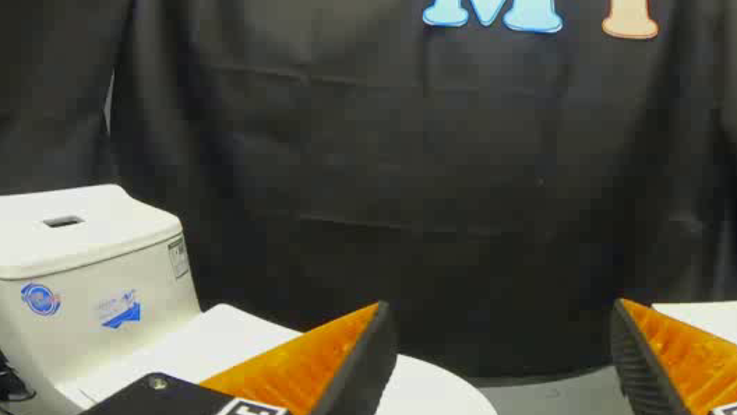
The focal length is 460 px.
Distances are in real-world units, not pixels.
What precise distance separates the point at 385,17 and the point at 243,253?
2.733 feet

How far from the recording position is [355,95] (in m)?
1.156

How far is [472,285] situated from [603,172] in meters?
0.510

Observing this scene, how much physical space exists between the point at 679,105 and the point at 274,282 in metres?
1.298

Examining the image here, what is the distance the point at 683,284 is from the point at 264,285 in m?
1.216

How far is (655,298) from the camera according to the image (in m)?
1.168

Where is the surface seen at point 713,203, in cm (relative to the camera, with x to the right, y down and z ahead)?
(97.7, 3.4, 105.4)

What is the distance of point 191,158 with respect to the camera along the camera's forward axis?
4.053ft

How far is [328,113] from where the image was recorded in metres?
1.171

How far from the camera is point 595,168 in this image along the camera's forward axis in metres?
1.125

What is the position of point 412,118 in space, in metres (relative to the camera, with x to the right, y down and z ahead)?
(0.110, -0.261, 1.152)

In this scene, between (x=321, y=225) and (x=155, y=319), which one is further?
(x=321, y=225)

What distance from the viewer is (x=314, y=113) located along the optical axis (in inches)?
46.24

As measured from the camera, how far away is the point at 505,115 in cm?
112.6

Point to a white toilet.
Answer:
(77, 280)

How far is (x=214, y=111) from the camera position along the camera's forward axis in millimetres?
1202

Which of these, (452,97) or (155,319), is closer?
(155,319)
